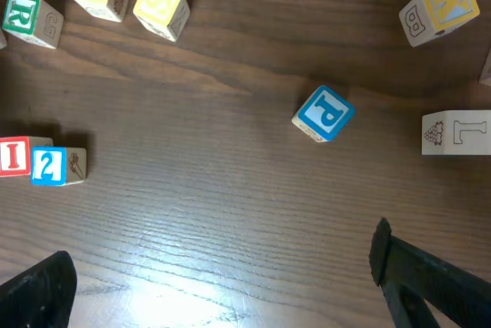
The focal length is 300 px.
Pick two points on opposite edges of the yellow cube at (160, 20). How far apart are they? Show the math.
True size ≈ 3.9 cm
Opposite edges: (139, 20), (186, 20)
Size in pixels = 186 - 139 = 47 px
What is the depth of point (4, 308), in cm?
6.4
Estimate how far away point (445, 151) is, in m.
0.200
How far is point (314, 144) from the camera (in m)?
0.239
